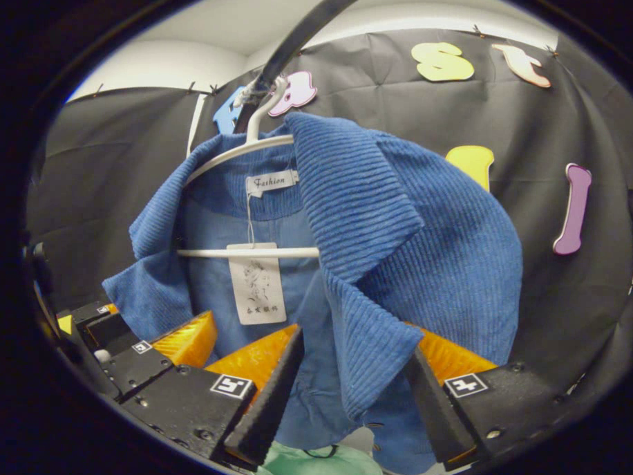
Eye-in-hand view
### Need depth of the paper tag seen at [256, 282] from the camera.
8.0 in.

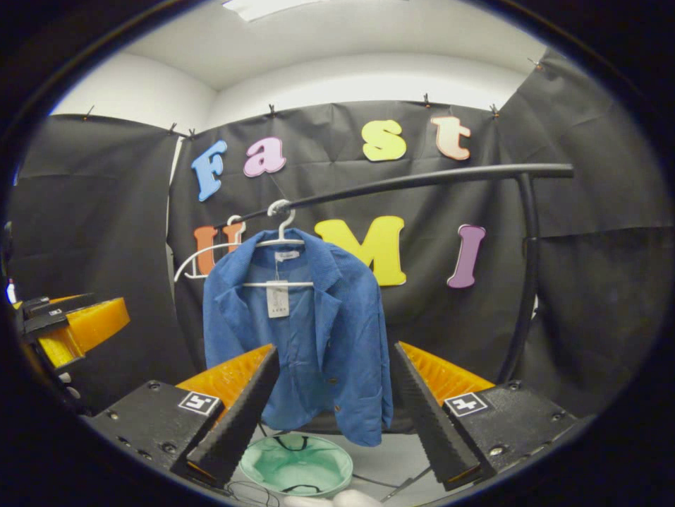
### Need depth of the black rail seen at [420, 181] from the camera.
10.5 in.

